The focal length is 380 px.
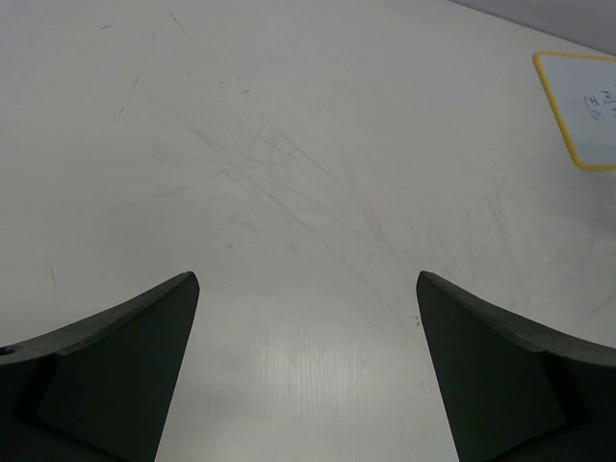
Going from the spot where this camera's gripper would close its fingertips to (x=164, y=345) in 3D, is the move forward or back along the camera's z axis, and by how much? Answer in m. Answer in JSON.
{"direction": "back", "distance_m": 0.034}

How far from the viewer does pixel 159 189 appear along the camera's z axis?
0.366 metres

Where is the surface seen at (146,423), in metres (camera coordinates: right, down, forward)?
(-0.046, 0.052, 0.104)

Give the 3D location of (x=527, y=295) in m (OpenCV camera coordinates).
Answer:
(0.261, 0.070, 0.448)

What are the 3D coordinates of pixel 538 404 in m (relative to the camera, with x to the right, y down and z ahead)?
(0.043, 0.032, 0.071)

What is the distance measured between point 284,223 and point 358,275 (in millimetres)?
94

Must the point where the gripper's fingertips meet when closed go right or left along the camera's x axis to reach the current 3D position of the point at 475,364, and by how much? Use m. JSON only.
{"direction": "right", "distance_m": 0.045}

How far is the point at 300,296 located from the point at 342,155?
0.174 metres

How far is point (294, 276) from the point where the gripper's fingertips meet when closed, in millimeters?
228

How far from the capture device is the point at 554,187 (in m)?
0.522

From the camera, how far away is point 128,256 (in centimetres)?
33.9

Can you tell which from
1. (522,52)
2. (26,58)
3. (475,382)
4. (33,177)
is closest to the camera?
(475,382)

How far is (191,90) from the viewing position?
1.352ft

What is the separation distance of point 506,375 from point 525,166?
52.1 centimetres

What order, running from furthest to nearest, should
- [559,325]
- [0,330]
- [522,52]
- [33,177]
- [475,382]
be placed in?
[522,52], [559,325], [33,177], [0,330], [475,382]

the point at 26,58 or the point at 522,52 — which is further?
the point at 522,52

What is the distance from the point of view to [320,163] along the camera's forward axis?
0.427 meters

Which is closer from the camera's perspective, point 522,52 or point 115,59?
point 115,59

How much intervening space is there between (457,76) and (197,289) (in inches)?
20.79

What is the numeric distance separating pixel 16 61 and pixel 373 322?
1.448 feet

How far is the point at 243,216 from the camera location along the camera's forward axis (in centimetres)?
38.2

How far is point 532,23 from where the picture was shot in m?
0.629

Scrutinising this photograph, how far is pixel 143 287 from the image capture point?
33.5cm

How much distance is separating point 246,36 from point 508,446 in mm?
490

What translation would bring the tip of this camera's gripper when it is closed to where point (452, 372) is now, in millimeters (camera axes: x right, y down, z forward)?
(45, 24, -36)

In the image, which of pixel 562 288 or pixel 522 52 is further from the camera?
pixel 522 52

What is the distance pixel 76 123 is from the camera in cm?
36.6
